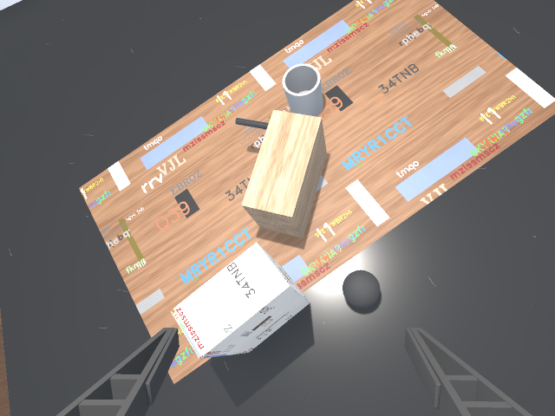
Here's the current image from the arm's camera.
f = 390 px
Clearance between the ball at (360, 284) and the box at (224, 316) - 39 mm
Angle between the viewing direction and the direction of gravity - 21°
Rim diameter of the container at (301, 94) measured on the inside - 40 mm
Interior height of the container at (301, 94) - 50 mm
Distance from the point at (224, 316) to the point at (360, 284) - 160 mm
